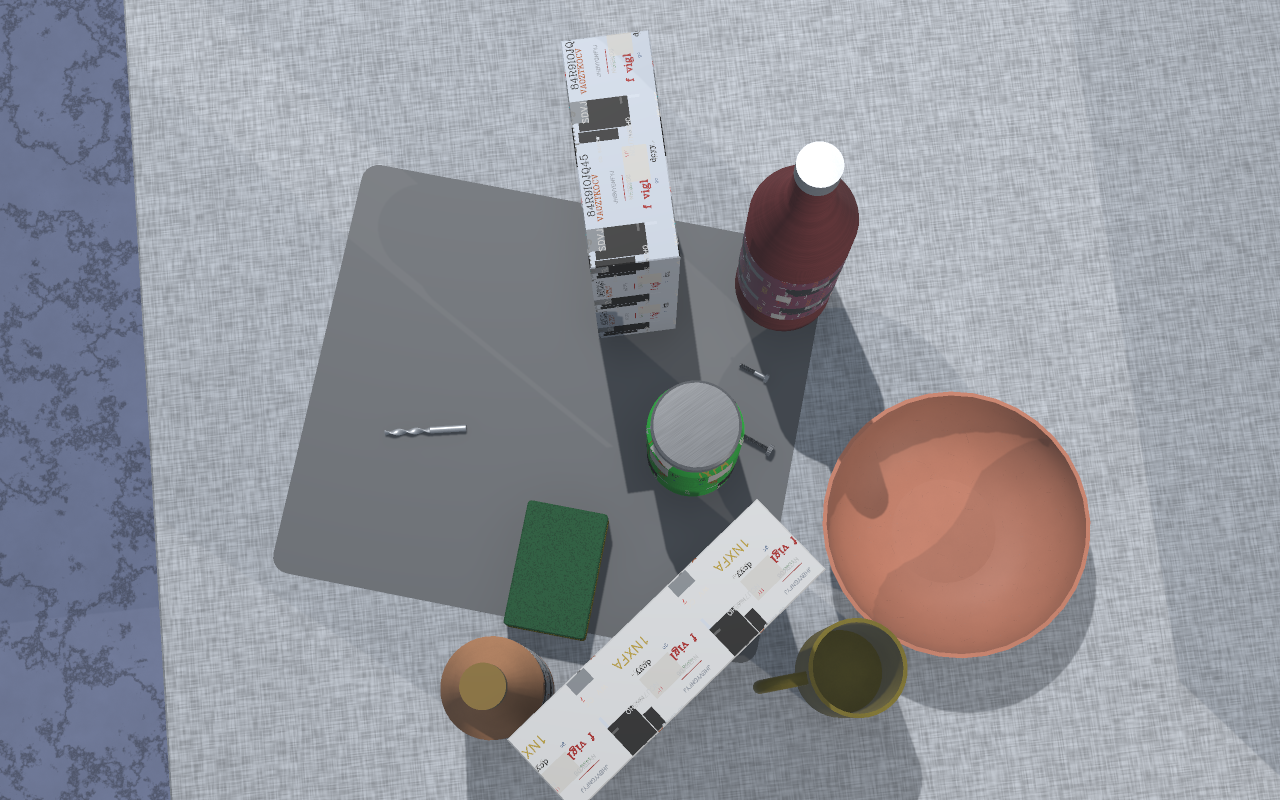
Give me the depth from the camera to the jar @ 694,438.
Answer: The jar @ 694,438 sits about 4.0 feet away.
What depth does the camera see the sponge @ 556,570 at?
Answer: 4.2 feet from the camera.
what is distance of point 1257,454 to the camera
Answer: Roughly 4.4 feet from the viewpoint.
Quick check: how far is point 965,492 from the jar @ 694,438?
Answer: About 0.8 feet apart.
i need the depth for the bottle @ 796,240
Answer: Estimated at 3.8 feet.
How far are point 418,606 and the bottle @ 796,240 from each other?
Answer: I get 1.4 feet.
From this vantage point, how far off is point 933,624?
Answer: Its depth is about 4.2 feet.
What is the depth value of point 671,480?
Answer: About 4.2 feet from the camera.
